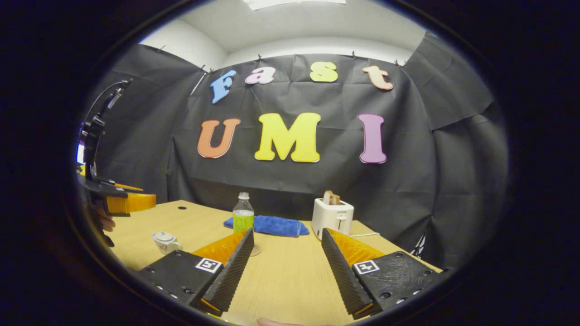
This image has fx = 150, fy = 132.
[request] Which one's further back, point x=391, y=126 or point x=209, y=155?
[reply] point x=209, y=155
[request] Say the depth of point x=264, y=74.
[reply] The depth is 90.6 centimetres.
[request] Which is nearer to the camera, would you say: point x=206, y=226 or point x=360, y=122?
[reply] point x=206, y=226
[request] distance camera point x=231, y=215
[reply] Maybe 68.6 centimetres.
[request] Give me the depth of point x=347, y=233.
[reply] I'd estimate 44.3 centimetres.
[request] Measure point x=360, y=122 to point x=347, y=233, straight line.
[reply] Best guess: 60.5 centimetres.
